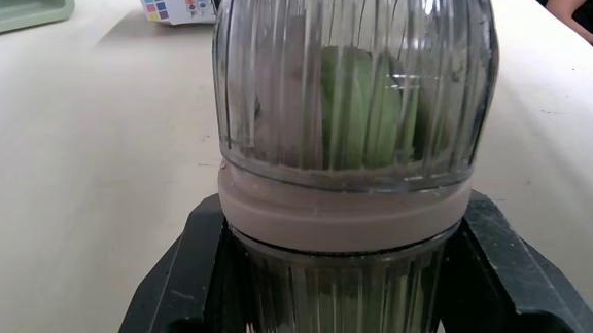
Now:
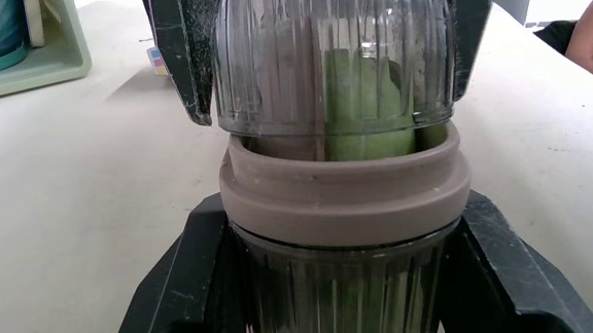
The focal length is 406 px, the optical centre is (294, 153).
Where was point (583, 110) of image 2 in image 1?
[573, 73]
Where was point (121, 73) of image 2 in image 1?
[106, 16]
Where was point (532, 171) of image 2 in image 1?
[527, 132]
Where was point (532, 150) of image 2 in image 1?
[527, 112]
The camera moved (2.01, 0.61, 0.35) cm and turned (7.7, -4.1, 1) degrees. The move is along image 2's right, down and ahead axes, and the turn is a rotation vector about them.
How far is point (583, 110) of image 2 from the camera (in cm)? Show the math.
Match in image 1: (573, 73)
Lens distortion: small
Without the rotation = (573, 73) rotated by (-7.7, 4.1, -1) degrees = (611, 121)
Parallax in x = 611 - 583 = 28 px
Pixels from centre = 611 - 294 = 317 px
Depth = (focal length * move right - pixels from centre * move ahead) / parallax = (406 * 2.01 - 317 * 0.35) / 28 = (816.06 - 110.95) / 28 = 705.11 / 28 = 25.2 cm
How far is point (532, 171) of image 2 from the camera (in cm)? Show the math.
Match in image 1: (527, 132)
Lens distortion: small
Without the rotation = (527, 132) rotated by (-7.7, 4.1, -1) degrees = (568, 182)
Parallax in x = 568 - 532 = 36 px
Pixels from centre = 568 - 294 = 274 px
Depth = (focal length * move right - pixels from centre * move ahead) / parallax = (406 * 2.01 - 274 * 0.35) / 36 = (816.06 - 95.9) / 36 = 720.16 / 36 = 20.0 cm
